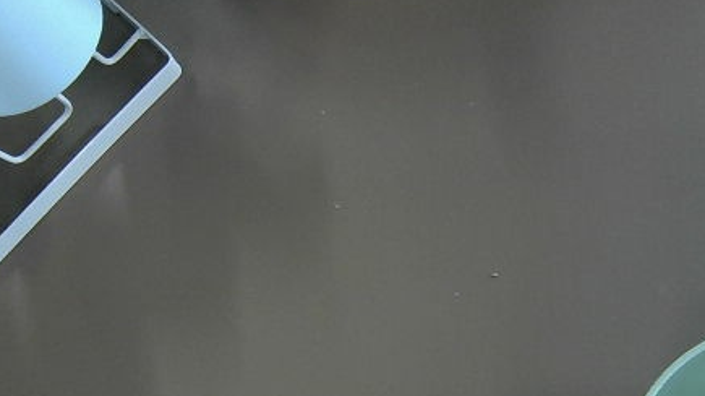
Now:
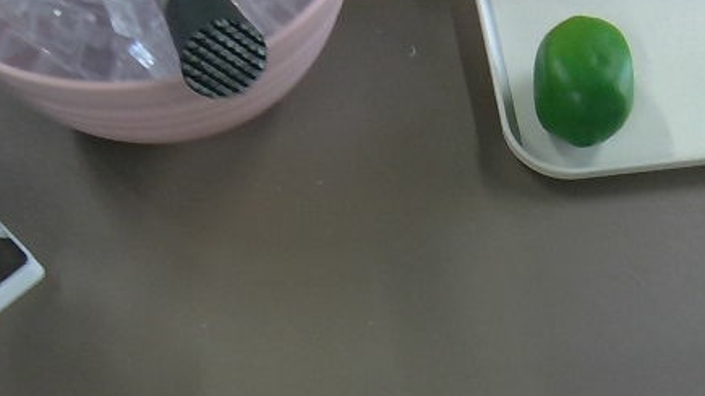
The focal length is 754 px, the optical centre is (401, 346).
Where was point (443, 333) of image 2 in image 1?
[539, 110]
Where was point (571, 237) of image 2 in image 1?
[664, 11]
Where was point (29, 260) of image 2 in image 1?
[170, 59]
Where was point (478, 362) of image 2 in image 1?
[572, 136]
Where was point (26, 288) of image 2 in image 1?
[169, 85]
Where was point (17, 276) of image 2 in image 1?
[160, 75]
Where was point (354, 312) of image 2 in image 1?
[456, 94]
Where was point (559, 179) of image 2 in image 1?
out of view
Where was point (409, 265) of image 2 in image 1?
[507, 46]
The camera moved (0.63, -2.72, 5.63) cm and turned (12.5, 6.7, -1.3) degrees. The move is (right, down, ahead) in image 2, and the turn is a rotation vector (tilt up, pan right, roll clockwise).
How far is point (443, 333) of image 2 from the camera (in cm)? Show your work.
Match in image 1: (539, 110)
Lens distortion: small
Without the rotation = (539, 110) rotated by (-12.5, -6.7, 1.3) degrees = (448, 286)
Disparity in y = 286 - 333 = -47 px
Pixels from centre = 286 - 346 = -60 px
Depth = (focal length · move down - pixels from centre · move ahead) / disparity = (754 · (-2.72) - (-60) · 5.63) / (-47) = (-2050.88 - (-337.8)) / (-47) = -1713.08 / (-47) = 36.4 cm
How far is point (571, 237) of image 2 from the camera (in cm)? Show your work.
Match in image 1: (664, 11)
Lens distortion: small
Without the rotation = (664, 11) rotated by (-12.5, -6.7, 1.3) degrees = (560, 205)
Disparity in y = 205 - 237 = -32 px
Pixels from centre = 205 - 346 = -141 px
Depth = (focal length · move down - pixels from centre · move ahead) / disparity = (754 · (-2.72) - (-141) · 5.63) / (-32) = (-2050.88 - (-793.83)) / (-32) = -1257.05 / (-32) = 39.3 cm
